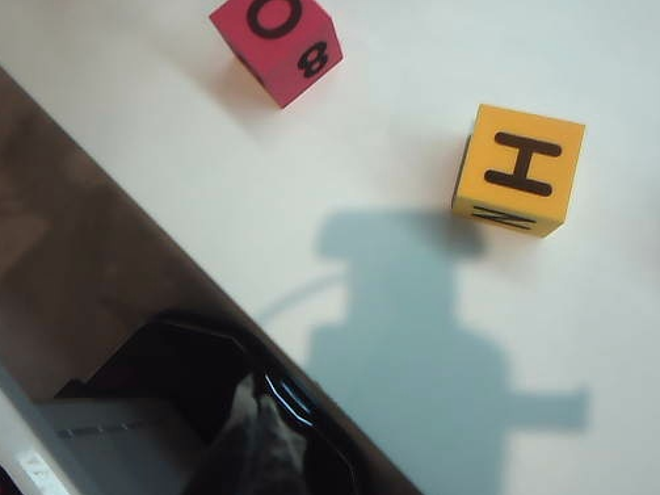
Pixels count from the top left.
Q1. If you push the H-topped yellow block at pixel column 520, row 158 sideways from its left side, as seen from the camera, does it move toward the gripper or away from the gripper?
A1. away from the gripper

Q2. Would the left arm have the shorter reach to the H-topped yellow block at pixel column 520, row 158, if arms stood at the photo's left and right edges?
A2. no

